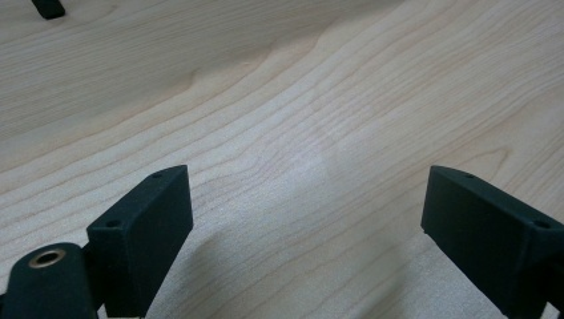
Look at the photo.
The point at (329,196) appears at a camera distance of 15 cm.
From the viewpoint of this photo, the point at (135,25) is 25 cm away.
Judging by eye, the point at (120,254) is 6 cm from the camera.
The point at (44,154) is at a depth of 16 cm.
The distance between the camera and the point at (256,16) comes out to 26 cm.
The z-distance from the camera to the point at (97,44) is 23 cm.
